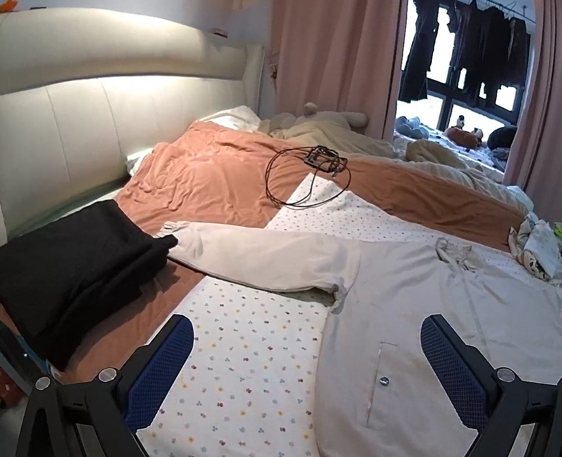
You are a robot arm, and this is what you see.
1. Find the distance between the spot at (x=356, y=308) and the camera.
479 mm.
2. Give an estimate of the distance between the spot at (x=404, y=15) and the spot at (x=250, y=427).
1954 mm.
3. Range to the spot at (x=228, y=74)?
1427 mm.
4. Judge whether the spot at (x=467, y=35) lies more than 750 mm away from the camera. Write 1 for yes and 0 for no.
1
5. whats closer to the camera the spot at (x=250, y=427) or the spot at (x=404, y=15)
The spot at (x=250, y=427).
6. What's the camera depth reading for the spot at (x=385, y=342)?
406 mm.
